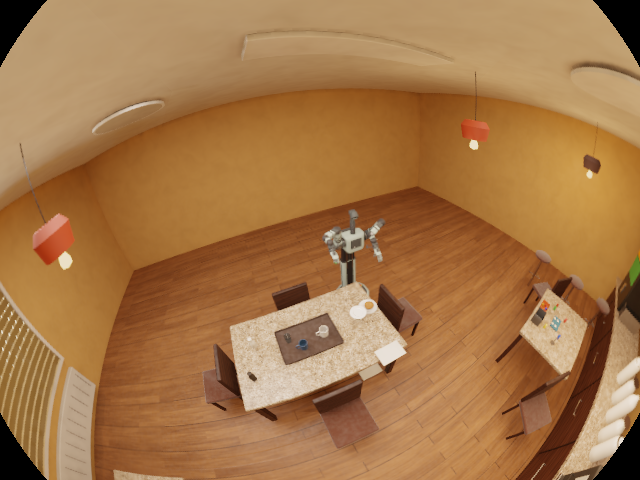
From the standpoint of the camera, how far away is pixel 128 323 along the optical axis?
10.194ft

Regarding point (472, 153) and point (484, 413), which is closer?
point (484, 413)

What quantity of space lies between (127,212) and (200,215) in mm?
2054

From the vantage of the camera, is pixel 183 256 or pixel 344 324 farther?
pixel 183 256

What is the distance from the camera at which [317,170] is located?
5.540 meters

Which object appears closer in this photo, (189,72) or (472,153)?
(189,72)

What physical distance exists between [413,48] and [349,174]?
4843 mm

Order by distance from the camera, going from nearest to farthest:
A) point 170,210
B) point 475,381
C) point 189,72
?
1. point 189,72
2. point 475,381
3. point 170,210

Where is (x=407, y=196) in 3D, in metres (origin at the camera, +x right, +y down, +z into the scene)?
(2.779, -1.381, 6.494)

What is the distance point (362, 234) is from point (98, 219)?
5982 mm

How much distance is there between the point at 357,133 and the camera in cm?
540.7

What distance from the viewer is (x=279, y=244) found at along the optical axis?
4979 millimetres

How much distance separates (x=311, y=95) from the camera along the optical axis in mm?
4470

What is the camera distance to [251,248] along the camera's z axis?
4964 millimetres

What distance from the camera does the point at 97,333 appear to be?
241.7 centimetres

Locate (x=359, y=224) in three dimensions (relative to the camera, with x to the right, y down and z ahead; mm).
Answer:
(975, -383, 5344)

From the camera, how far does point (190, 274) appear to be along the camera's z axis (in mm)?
4344

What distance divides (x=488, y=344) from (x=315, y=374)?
2541 mm

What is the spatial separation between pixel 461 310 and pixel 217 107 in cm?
611.4

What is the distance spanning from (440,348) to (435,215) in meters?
3.921

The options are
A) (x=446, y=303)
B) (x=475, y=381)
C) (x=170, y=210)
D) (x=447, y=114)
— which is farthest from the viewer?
(x=447, y=114)

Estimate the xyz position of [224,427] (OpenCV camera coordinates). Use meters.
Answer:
(-1.157, 2.272, 1.786)

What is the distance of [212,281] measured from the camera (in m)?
4.099
